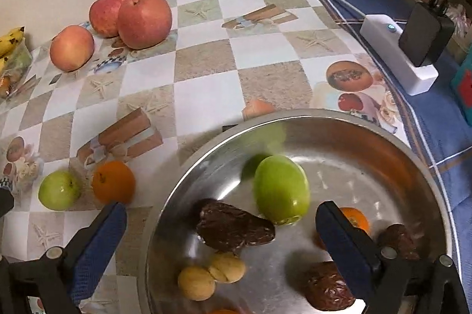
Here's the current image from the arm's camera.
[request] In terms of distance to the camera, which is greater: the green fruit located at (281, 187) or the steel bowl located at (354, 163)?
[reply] The steel bowl.
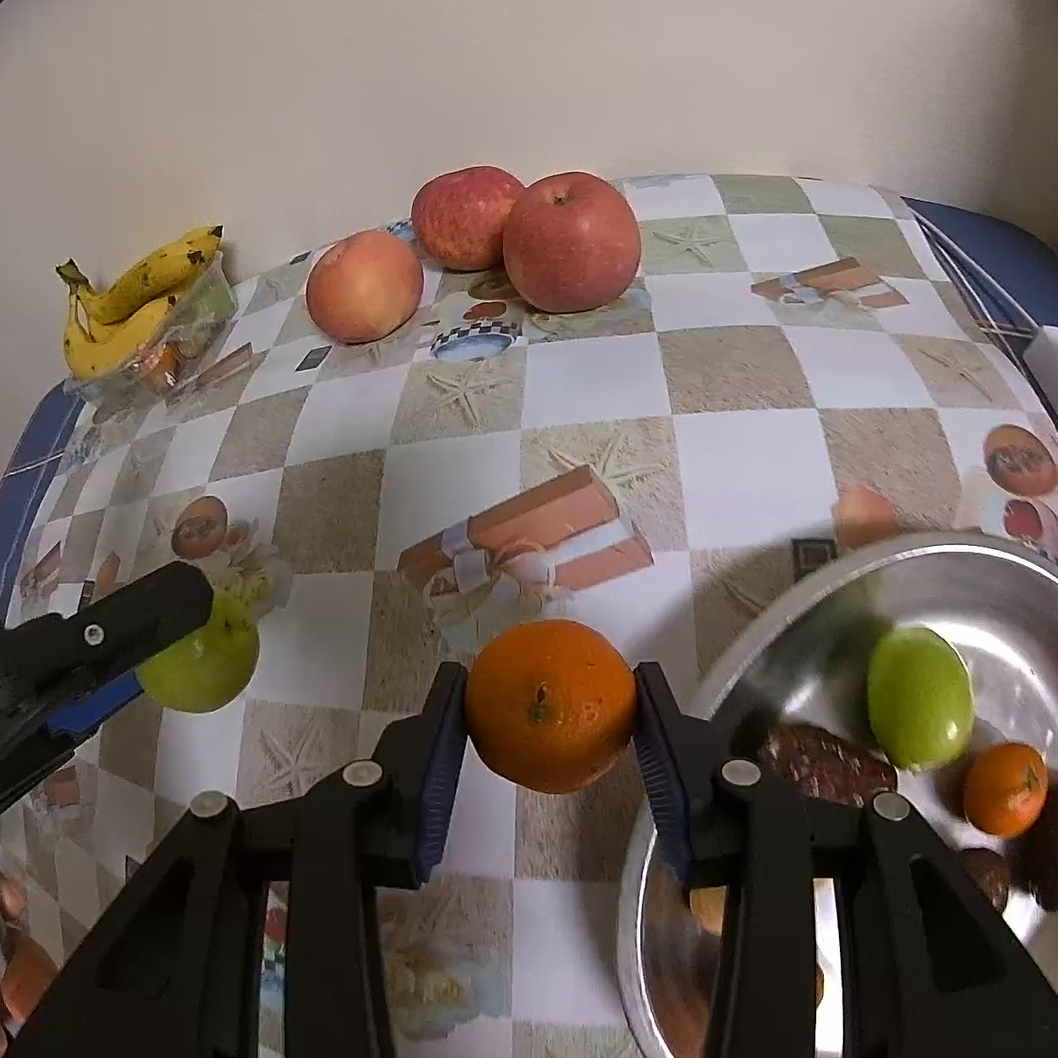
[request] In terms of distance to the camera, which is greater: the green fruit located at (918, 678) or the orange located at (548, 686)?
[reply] The green fruit.
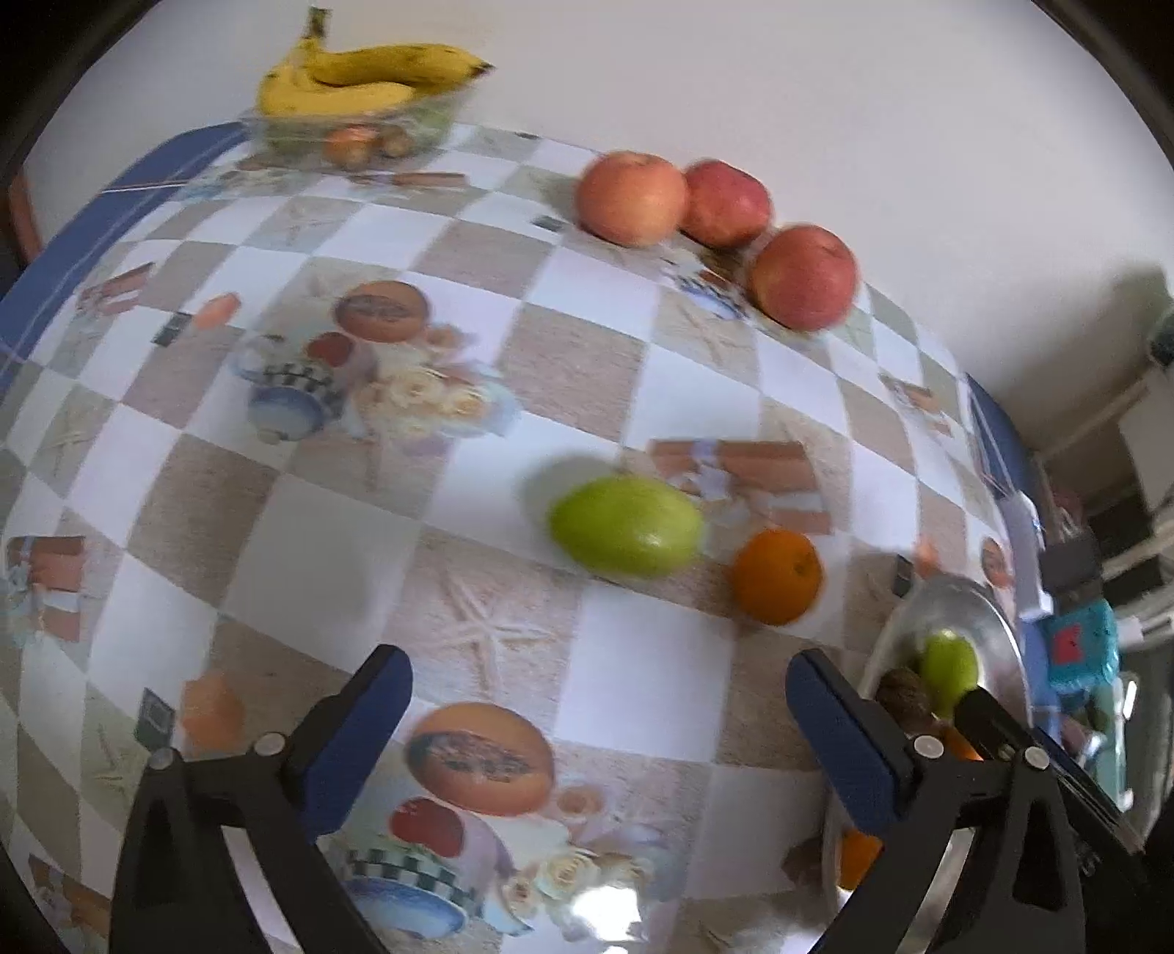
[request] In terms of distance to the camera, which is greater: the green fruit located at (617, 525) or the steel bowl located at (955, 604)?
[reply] The steel bowl.
